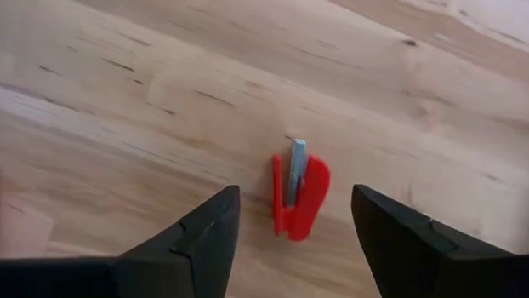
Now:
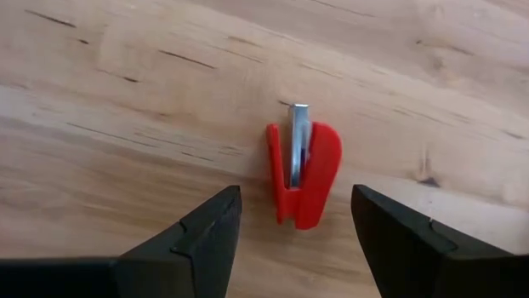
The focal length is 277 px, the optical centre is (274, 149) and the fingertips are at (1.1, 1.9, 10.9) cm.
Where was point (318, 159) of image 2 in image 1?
[310, 185]
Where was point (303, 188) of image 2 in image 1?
[297, 207]
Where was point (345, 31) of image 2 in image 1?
[342, 81]
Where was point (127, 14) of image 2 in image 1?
[171, 63]
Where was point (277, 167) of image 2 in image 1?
[278, 188]
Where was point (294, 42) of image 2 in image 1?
[298, 87]
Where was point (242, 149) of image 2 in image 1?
[251, 172]
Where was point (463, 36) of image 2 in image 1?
[445, 89]
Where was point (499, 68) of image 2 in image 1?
[479, 118]
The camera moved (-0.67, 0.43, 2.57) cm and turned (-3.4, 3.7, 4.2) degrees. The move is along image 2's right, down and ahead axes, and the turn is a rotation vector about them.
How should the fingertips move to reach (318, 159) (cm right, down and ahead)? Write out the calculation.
Match in image 1: (310, 185)
Lens distortion: small
Without the rotation = (310, 185) rotated by (3.4, -3.7, -4.2) degrees = (294, 166)
Shift in x = 294 - 318 = -24 px
Pixels from centre = 294 - 274 = 20 px
Depth = (focal length * move right - pixels from centre * move ahead) / shift = (277 * (-0.67) - 20 * 2.57) / (-24) = (-185.59 - 51.4) / (-24) = -236.99 / (-24) = 9.9 cm
Right of the camera = (x - centre x) * depth / focal length = (318 - 274) * 9.9 / 277 = 1.6 cm
Down from the camera = (y - centre y) * depth / focal length = (159 - 149) * 9.9 / 277 = 0.4 cm
From the fingertips = (right, down, depth) - fingertips = (1.6, 0.4, 9.9) - (1.1, 1.9, 10.9) = (0.5, -1.5, -1.0) cm
Between the fingers? maybe
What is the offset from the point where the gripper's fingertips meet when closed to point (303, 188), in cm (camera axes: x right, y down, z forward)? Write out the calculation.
Match in image 1: (297, 207)
Lens distortion: small
Without the rotation = (297, 207) rotated by (3.4, -3.7, -4.2) degrees = (282, 189)
Shift in x = 282 - 303 = -21 px
Pixels from centre = 282 - 274 = 8 px
Depth = (focal length * move right - pixels from centre * move ahead) / shift = (277 * (-0.67) - 8 * 2.57) / (-21) = (-185.59 - 20.56) / (-21) = -206.15 / (-21) = 9.8 cm
Right of the camera = (x - centre x) * depth / focal length = (303 - 274) * 9.8 / 277 = 1.0 cm
Down from the camera = (y - centre y) * depth / focal length = (188 - 149) * 9.8 / 277 = 1.4 cm
From the fingertips = (right, down, depth) - fingertips = (1.0, 1.4, 9.8) - (1.1, 1.9, 10.9) = (-0.1, -0.5, -1.1) cm
Between the fingers? yes
